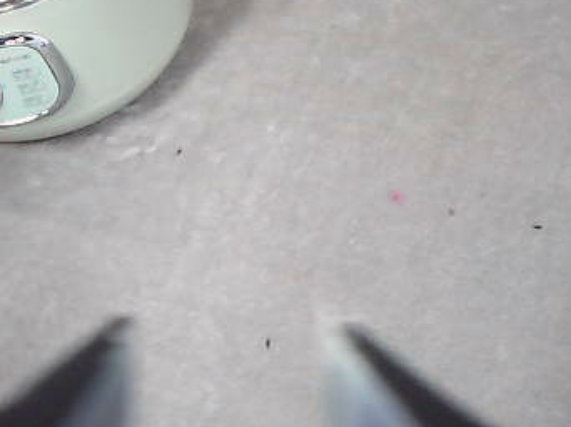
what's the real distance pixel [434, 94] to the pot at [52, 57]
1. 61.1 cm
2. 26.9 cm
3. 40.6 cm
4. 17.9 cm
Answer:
2.
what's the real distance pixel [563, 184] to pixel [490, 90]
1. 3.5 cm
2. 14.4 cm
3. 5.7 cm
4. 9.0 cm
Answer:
4.
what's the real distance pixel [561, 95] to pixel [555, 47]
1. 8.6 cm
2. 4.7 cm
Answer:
2.
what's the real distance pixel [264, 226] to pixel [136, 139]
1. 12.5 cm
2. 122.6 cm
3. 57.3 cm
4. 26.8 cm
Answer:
1.
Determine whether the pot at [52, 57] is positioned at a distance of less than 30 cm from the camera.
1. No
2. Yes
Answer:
1.
